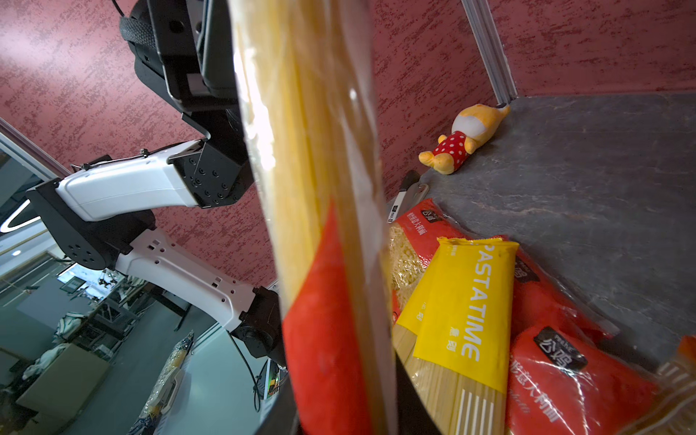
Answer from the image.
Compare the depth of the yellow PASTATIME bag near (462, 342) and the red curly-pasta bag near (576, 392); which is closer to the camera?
red curly-pasta bag
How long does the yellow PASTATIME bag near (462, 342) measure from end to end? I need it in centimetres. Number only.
14.3
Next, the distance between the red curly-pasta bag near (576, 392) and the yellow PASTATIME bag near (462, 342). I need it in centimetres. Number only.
8.4
